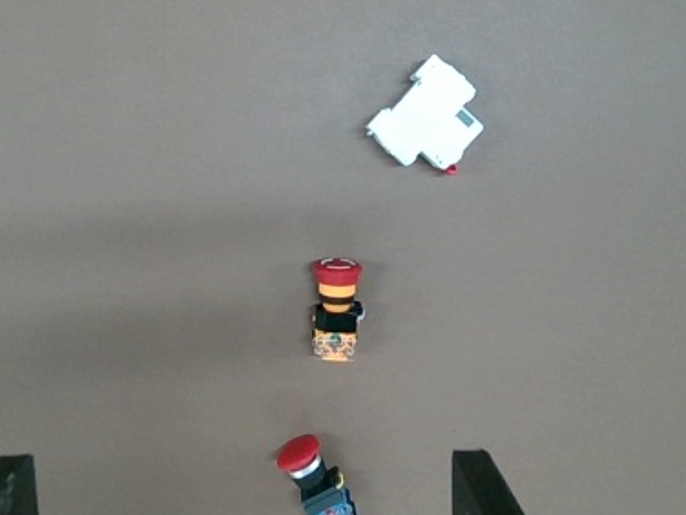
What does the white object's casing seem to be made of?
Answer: Hard plastic
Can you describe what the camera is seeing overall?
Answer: The camera looks down at a plain surface with a white circuit-breaker-like device near the top and two red-capped push buttons below it. One button has a yellow and black body, and the other is partly cut off at the bottom edge. Two dark gripper fingers show at the bottom of the view.
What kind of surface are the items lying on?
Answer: A plain grey-brown flat surface
If I'm looking through this camera, how far away is the red-capped push button at column 316, row 488?
Answer: ~59.1 cm.
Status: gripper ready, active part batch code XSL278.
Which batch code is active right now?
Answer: The active part batch code is XSL278.
